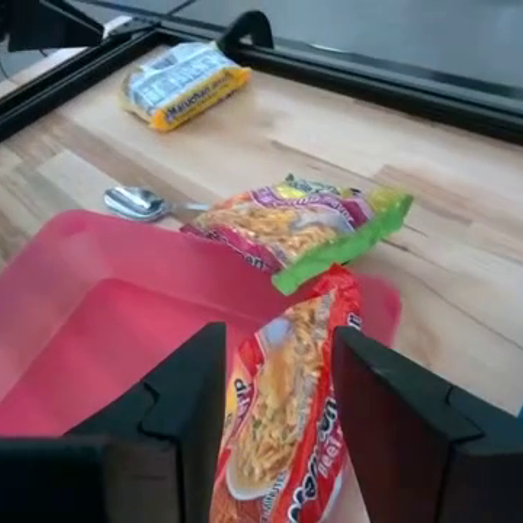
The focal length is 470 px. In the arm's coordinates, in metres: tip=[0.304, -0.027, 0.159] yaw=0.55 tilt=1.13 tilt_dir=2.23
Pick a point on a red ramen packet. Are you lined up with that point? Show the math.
Red ramen packet: pixel (284, 448)
Spot straight below the gripper: (321, 467)
Gap right in the picture ≈ -0.013 m
Gap up in the picture ≈ 0.009 m
Picture right, in the arm's axes = (cos(yaw), sin(yaw)) = (cos(0.55), sin(0.55)) = (0.853, 0.523)
Picture up, in the arm's axes = (-sin(yaw), cos(yaw)) = (-0.523, 0.853)
Move = gap right · picture right + gap up · picture up = -0.013 · (0.853, 0.523) + 0.009 · (-0.523, 0.853) = (-0.016, 0.001) m
Goal = tip + move = (0.304, -0.027) + (-0.016, 0.001) = (0.288, -0.026) m
Length of the move = √((-0.016)² + 0.001²) = 0.016 m
Lined up (within 0.02 m)? 0.016 < 0.02, so yes
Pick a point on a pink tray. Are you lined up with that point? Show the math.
Pink tray: pixel (112, 288)
Spot straight below the gripper: (321, 467)
Gap right in the picture ≈ -0.155 m
Gap up in the picture ≈ 0.187 m
Picture right, in the arm's axes = (cos(yaw), sin(yaw)) = (cos(0.55), sin(0.55)) = (0.853, 0.523)
Picture up, in the arm's axes = (-sin(yaw), cos(yaw)) = (-0.523, 0.853)
Move = gap right · picture right + gap up · picture up = -0.155 · (0.853, 0.523) + 0.187 · (-0.523, 0.853) = (-0.230, 0.078) m
Goal = tip + move = (0.304, -0.027) + (-0.230, 0.078) = (0.074, 0.051) m
Length of the move = √((-0.230)² + 0.078²) = 0.243 m
Lined up (within 0.02 m)? 0.243 ≥ 0.02, so no
